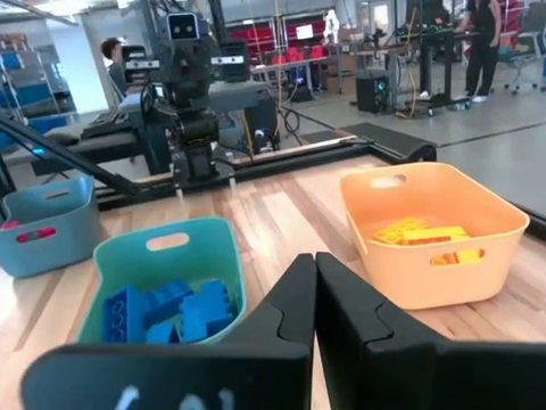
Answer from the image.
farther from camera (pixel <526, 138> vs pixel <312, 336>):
pixel <526, 138>
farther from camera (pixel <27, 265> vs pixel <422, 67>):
pixel <422, 67>
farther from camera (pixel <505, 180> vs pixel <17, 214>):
pixel <505, 180>
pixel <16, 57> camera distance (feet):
14
